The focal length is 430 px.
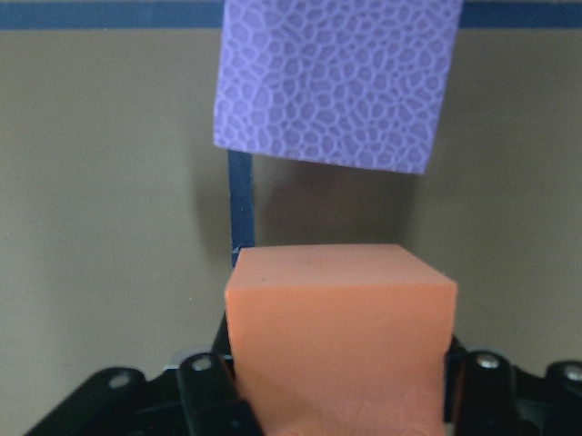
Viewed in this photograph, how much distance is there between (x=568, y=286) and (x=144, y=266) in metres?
0.193

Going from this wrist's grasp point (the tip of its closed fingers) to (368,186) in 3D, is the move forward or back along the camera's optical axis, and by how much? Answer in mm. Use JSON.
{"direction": "forward", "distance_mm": 21}

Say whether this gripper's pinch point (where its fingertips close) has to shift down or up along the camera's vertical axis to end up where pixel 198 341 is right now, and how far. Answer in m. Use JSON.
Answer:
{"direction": "down", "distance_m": 0.019}

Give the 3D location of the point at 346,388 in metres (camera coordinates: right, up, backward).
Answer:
(0.013, -0.047, -0.115)

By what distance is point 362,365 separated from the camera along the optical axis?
11.4 centimetres

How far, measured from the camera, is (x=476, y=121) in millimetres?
175

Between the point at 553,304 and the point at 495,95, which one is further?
the point at 553,304

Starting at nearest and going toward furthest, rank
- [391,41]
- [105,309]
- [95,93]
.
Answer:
1. [391,41]
2. [95,93]
3. [105,309]

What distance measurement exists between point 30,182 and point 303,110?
0.423ft

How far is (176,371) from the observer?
10.4cm

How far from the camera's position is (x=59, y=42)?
160mm

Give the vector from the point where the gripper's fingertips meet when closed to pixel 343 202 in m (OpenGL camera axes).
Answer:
(0.008, 0.045, -0.022)

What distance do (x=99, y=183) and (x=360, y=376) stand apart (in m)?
0.129

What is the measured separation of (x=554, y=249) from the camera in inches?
7.53

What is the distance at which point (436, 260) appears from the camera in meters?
0.190

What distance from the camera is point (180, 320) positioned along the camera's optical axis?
193mm

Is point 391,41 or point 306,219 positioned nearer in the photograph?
point 391,41

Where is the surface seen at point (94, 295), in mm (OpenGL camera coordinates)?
(-90, -35, -188)

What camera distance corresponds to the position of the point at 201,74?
6.48 inches

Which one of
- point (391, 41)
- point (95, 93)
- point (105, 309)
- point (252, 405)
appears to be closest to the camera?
point (252, 405)

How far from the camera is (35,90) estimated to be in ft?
0.540

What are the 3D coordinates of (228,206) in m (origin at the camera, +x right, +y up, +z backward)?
(-0.030, 0.004, -0.180)

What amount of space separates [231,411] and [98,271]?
0.127m

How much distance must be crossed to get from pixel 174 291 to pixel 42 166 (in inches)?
2.93

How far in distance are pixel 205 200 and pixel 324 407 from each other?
0.321 feet

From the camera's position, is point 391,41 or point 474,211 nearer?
point 391,41

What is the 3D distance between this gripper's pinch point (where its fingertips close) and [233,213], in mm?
60
